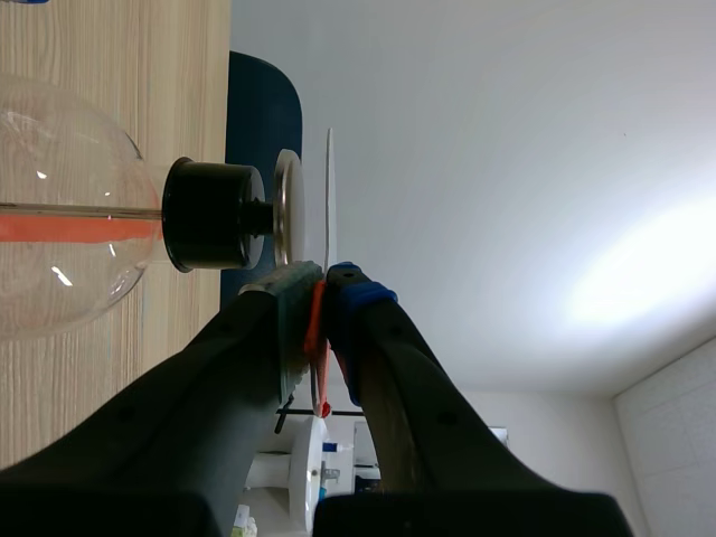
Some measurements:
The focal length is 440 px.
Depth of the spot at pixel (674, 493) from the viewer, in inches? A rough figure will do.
81 inches.
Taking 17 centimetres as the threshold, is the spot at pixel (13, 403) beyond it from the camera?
Yep.
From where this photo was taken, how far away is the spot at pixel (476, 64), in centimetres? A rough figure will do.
98 centimetres.
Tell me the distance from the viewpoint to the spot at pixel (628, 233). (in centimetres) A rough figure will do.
140 centimetres.
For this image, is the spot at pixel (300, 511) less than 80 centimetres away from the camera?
Nope.
